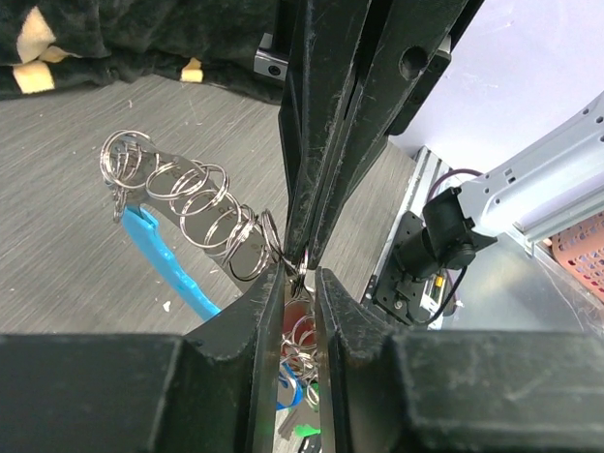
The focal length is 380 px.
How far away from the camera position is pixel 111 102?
477 mm

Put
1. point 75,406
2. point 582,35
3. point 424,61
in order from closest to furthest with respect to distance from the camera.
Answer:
point 75,406 < point 424,61 < point 582,35

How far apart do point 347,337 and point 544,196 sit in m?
0.41

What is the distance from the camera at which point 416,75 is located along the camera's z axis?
0.400 feet

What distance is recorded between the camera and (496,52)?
633 millimetres

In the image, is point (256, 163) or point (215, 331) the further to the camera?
point (256, 163)

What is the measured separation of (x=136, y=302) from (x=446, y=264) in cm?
36.7

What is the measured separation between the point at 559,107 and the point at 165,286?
2.293 ft

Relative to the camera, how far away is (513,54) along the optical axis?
626mm

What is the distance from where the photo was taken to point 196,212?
0.534 ft

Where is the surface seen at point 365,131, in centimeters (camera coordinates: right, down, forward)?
(2.1, -3.2, 12.8)

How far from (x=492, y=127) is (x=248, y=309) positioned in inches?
29.72

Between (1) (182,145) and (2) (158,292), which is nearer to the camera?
(2) (158,292)

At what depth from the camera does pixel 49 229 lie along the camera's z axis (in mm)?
368

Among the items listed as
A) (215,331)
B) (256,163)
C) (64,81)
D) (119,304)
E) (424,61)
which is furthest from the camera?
(256,163)

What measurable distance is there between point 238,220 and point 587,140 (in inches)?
14.34

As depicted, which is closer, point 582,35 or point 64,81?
point 64,81

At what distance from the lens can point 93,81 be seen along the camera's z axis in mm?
476

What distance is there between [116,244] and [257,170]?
217 mm

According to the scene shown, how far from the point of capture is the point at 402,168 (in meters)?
0.71

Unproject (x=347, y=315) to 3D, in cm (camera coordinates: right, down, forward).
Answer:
(1.1, 2.2, 9.3)

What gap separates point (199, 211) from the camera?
162 millimetres

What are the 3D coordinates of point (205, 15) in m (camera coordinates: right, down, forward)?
(-0.120, -0.262, 0.470)
